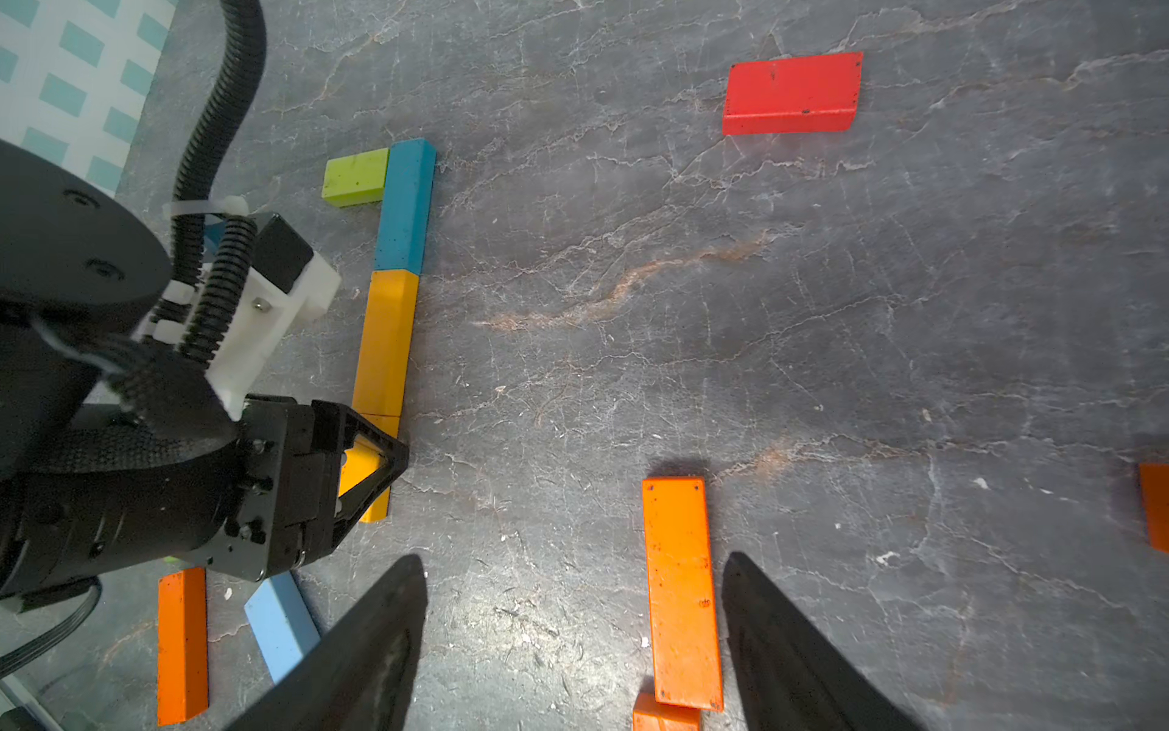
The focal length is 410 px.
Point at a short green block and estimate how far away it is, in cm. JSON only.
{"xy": [354, 178], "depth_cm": 30.2}
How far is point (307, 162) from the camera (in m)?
0.345
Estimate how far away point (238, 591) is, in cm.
29.4
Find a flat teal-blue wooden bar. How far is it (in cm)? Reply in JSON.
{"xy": [403, 205], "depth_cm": 28.1}
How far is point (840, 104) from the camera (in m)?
0.196
